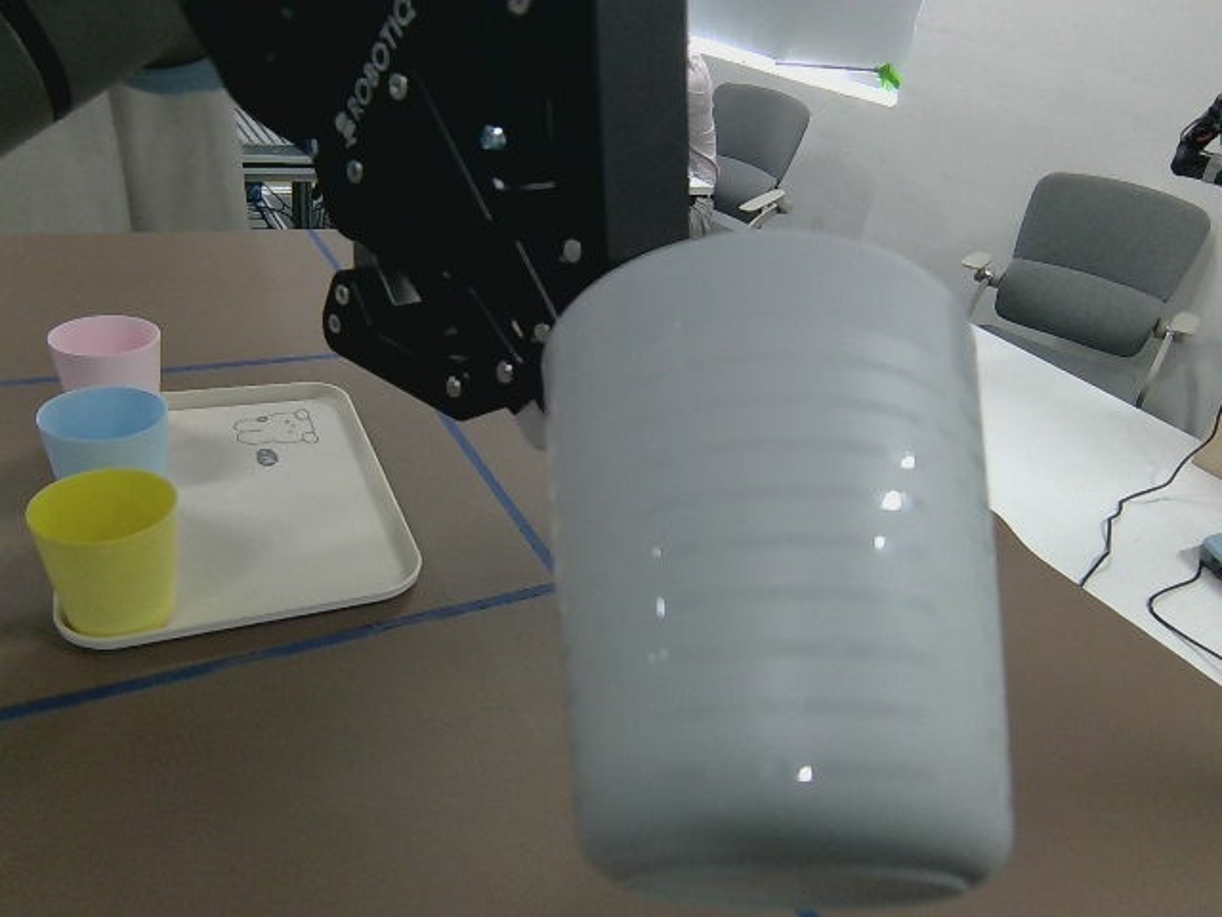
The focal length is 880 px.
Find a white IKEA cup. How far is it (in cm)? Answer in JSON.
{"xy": [774, 524], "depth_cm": 11.5}
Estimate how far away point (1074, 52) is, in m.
2.530
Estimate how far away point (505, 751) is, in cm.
50.0
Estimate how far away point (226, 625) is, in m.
0.545
